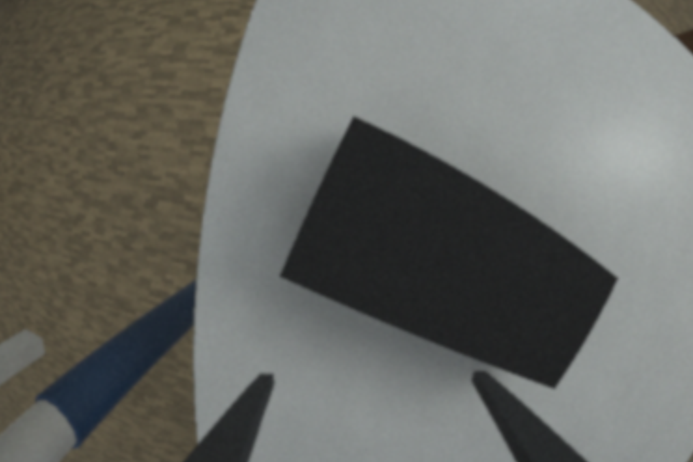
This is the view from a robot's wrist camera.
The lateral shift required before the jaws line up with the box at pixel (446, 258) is 2 inches to the right.
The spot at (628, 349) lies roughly 14 inches from the fingertips.
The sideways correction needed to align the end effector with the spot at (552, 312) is 5 inches to the right.
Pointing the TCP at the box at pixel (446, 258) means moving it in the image up.
